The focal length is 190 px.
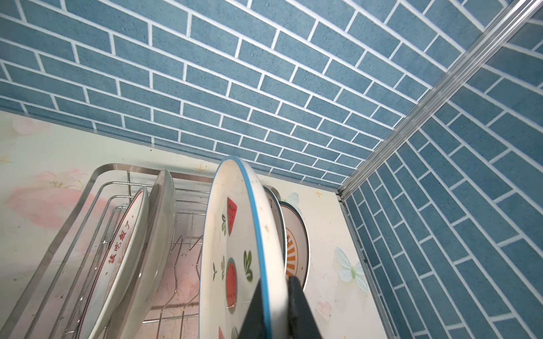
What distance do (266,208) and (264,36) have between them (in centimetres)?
39.9

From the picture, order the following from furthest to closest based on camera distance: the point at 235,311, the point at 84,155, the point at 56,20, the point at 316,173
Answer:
1. the point at 316,173
2. the point at 84,155
3. the point at 56,20
4. the point at 235,311

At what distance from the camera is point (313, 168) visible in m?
0.652

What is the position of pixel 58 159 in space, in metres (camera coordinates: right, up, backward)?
(-0.435, 0.035, -0.380)

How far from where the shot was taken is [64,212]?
33.1 cm

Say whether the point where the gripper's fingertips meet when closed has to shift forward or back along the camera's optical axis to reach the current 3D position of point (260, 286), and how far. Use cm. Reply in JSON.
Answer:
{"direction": "back", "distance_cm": 2.1}

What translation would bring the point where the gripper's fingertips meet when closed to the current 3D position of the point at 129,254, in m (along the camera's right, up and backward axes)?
(-0.135, -0.017, -0.082)

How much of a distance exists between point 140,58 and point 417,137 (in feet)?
2.316

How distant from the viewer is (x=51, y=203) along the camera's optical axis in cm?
33.1

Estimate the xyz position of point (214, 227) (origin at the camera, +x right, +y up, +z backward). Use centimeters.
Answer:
(-6.8, -5.1, -21.0)

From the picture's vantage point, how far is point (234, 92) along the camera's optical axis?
44.6 cm

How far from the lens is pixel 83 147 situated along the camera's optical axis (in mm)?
415

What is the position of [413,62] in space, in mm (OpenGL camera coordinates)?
(318, 251, -442)

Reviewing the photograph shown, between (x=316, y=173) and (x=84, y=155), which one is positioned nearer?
(x=84, y=155)

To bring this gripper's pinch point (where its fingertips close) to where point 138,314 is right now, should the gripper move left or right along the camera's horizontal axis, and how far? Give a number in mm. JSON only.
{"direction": "left", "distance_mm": 119}

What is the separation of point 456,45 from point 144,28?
2.133 feet

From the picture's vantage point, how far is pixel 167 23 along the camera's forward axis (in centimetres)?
34.8

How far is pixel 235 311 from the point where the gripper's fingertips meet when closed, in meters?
0.076

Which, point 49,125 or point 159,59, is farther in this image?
point 49,125

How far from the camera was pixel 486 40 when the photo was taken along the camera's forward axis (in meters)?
0.423

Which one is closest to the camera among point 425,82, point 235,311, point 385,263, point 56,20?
point 235,311

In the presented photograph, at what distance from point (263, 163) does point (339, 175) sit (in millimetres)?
284

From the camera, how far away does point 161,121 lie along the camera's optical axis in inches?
18.83

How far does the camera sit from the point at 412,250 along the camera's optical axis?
0.491m

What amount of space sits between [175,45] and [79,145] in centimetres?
29.4

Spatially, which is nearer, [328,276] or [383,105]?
[328,276]

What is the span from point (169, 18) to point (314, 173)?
1.734 feet
